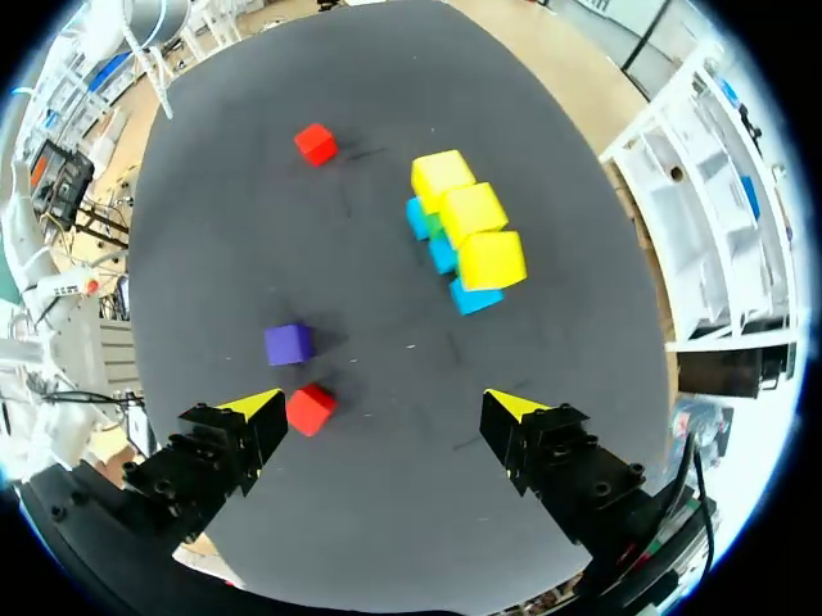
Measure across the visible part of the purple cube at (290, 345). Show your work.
True size ≈ 3.1 cm
Endpoints: (287, 323), (293, 363)
Size in the image = √((293 - 287)² + (363 - 323)²) = 40 px
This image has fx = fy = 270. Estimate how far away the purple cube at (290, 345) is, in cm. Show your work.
Depth = focal length · true size / size in the image = 270 · 3.1 / 40 = 20.9 cm
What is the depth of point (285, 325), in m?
0.231
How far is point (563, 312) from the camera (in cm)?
22.4
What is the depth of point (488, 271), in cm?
14.6
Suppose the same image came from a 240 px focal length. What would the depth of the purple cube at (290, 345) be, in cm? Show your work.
Depth = focal length · true size / size in the image = 240 · 3.1 / 40 = 18.6 cm
